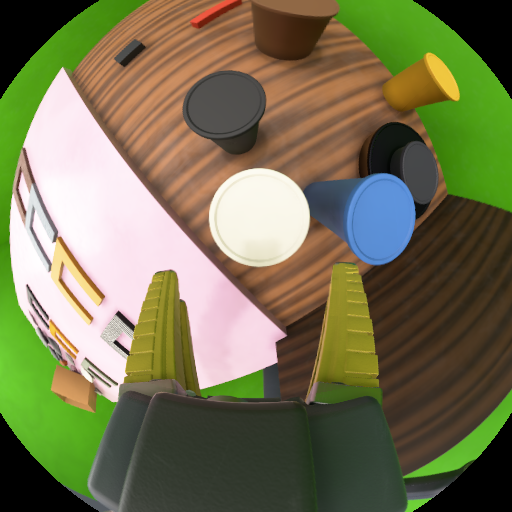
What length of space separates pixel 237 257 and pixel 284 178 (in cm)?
8.3

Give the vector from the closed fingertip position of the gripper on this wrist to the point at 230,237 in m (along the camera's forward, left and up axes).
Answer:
(0.019, 0.022, 0.044)

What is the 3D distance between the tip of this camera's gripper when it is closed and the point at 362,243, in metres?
0.112

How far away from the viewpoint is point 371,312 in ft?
1.040

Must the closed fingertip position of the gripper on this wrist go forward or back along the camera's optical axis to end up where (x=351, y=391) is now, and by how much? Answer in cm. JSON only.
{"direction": "back", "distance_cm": 10.4}

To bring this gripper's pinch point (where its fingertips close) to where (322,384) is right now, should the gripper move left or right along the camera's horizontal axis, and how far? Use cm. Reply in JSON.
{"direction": "right", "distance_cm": 2.3}

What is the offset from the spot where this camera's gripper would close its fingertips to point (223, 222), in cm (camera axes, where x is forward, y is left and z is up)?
(1.3, 2.8, 5.7)

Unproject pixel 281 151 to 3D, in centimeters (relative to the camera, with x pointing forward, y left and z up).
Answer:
(31.1, -5.0, 20.5)

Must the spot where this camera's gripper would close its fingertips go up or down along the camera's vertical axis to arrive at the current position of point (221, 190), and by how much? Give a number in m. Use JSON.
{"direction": "up", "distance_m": 0.083}

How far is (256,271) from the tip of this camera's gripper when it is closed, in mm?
265

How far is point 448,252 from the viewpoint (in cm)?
23.7

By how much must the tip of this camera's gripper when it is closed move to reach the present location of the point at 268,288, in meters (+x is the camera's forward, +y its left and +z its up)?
(0.282, -0.031, -0.050)

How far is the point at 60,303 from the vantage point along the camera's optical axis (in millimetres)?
445

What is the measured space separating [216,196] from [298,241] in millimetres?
83

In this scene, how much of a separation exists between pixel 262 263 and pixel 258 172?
0.083 meters

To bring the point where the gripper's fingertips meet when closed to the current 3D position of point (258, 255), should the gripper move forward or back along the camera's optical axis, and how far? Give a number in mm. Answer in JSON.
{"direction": "forward", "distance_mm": 25}

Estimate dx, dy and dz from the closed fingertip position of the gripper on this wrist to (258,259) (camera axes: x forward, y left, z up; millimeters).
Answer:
(27, -4, 24)

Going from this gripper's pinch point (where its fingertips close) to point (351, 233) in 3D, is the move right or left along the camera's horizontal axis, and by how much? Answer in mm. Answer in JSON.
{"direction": "right", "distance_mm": 88}

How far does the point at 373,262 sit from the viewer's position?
0.523 feet

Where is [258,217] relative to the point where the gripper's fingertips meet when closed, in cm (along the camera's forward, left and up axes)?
(1.2, -0.3, 6.1)
